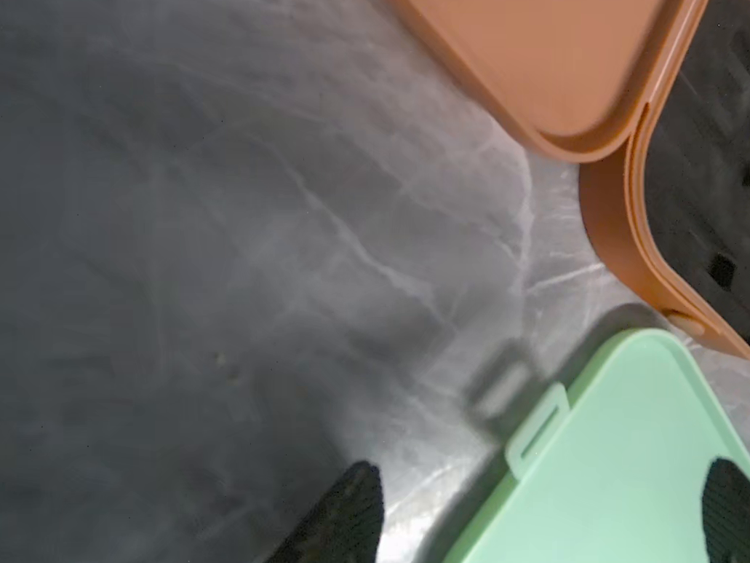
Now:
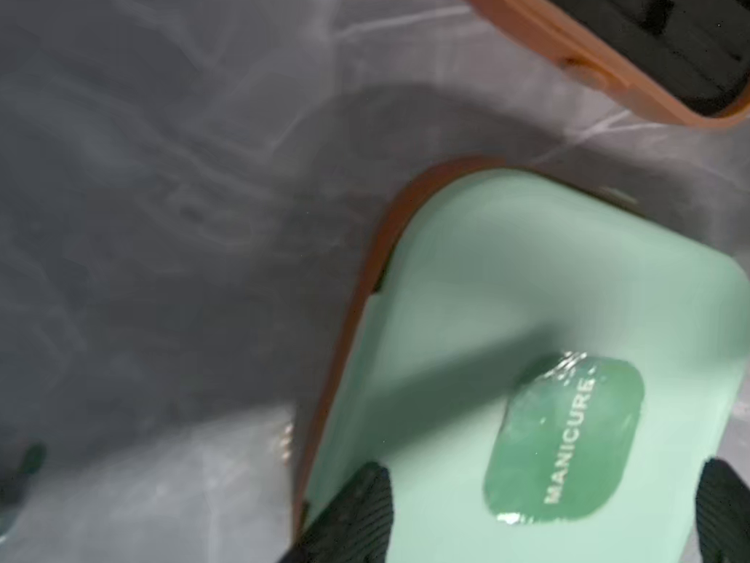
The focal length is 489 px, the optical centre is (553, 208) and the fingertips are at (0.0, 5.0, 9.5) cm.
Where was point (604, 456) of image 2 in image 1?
out of view
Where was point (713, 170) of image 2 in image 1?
[749, 376]
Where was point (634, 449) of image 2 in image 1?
out of view
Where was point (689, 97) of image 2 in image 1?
[746, 336]
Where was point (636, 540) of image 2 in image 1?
out of view
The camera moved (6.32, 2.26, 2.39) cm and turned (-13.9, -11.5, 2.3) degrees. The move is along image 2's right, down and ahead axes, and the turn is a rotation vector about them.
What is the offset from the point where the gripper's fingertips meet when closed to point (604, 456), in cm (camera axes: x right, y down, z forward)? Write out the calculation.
Same point in image 1: out of view, so can't triangulate
Depth by eye ≈ 12.3 cm
Right of the camera ≈ 1.3 cm
Down from the camera ≈ 5.8 cm
Offset = (right, down, depth) − fingertips = (1.3, 5.8, 12.3) − (0.0, 5.0, 9.5) = (1.3, 0.8, 2.8) cm
If I closed now, would that point be between the fingertips? no
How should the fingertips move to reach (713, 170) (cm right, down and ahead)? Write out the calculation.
Same point in image 1: (749, 376)
Lens distortion: small
Corrected for the turn = (749, 376) rotated by (13.9, 11.5, -2.3) degrees = (865, 252)
Shift in x = 865 − 713 = 152 px
Pixels from centre = 865 − 553 = 312 px
Depth = (focal length × move right − pixels from centre × move ahead) / shift = (489 × 6.32 − 312 × 2.39) / 152 = (3090.48 − 745.68) / 152 = 2344.8 / 152 = 15.4 cm
Right of the camera = (x − centre x) × depth / focal length = (713 − 553) × 15.4 / 489 = 5.0 cm
Down from the camera = (y − centre y) × depth / focal length = (170 − 208) × 15.4 / 489 = -1.2 cm
Offset = (right, down, depth) − fingertips = (5.0, -1.2, 15.4) − (0.0, 5.0, 9.5) = (5.0, -6.2, 5.9) cm
If I closed now, would that point be between the fingertips? no
